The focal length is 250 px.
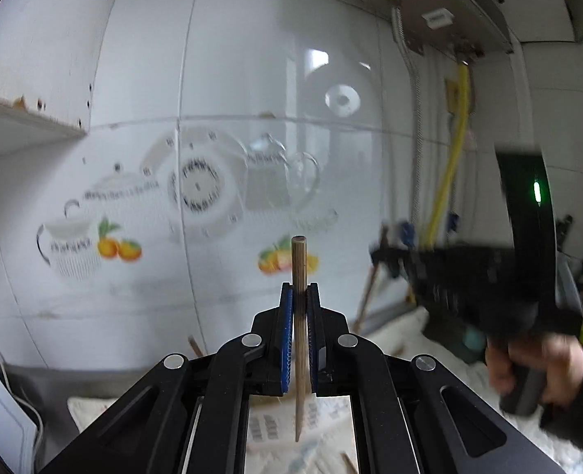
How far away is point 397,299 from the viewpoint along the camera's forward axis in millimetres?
521

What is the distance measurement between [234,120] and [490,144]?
59.0 centimetres

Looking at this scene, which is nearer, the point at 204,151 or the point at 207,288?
the point at 204,151

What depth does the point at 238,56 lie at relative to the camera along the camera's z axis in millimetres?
268

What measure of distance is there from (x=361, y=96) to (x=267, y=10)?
20.9 centimetres

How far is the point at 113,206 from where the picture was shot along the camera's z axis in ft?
0.841

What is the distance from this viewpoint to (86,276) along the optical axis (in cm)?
25.7

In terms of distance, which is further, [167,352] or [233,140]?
[167,352]

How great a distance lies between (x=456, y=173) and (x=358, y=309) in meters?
0.406

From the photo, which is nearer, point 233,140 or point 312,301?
point 312,301

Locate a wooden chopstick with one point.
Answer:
(300,331)

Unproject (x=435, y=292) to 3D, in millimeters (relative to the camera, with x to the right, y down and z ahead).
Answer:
(81, 32, 124)

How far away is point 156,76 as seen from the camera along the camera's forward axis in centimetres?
23.4

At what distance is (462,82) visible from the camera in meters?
0.330

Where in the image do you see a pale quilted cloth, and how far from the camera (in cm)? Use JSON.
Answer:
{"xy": [404, 331], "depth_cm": 50.7}

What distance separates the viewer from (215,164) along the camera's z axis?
0.300 m

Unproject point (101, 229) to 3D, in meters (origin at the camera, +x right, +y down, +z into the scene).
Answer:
(-0.242, -0.006, 0.255)

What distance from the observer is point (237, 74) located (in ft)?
0.908

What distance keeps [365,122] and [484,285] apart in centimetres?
34.1
